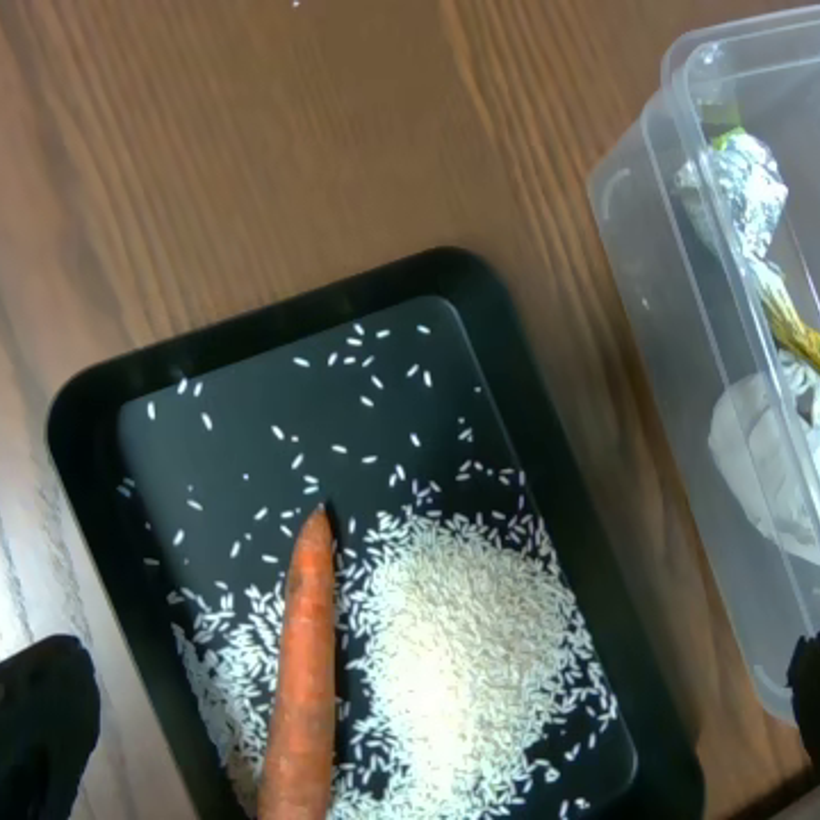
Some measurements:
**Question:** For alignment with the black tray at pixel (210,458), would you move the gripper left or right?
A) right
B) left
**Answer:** B

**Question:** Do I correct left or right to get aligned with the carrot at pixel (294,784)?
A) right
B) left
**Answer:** B

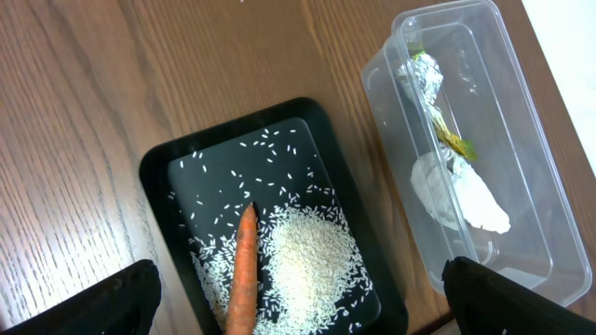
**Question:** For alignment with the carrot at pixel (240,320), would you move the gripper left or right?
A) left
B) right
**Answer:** A

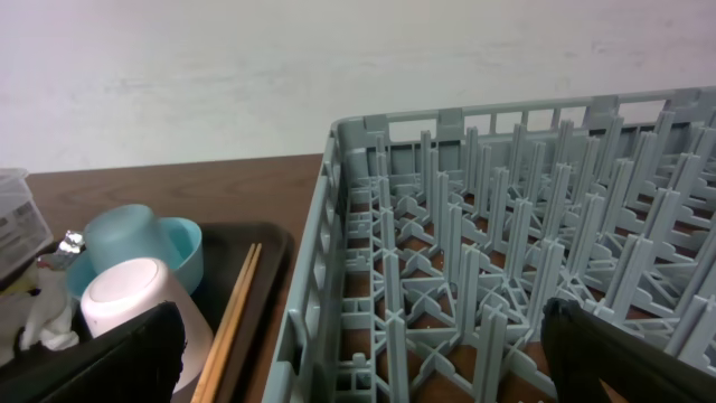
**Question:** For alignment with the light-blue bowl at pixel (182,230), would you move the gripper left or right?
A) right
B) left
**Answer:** B

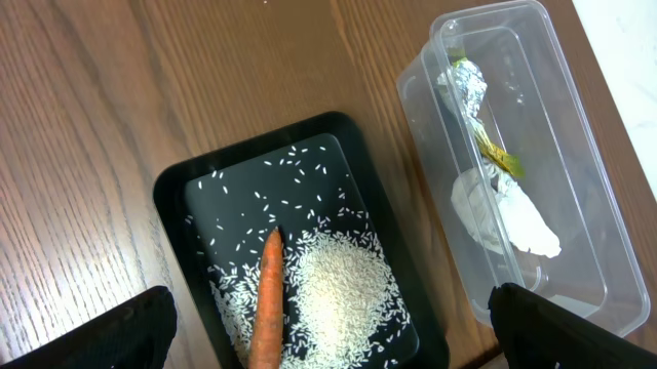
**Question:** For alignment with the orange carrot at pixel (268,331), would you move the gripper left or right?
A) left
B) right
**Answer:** A

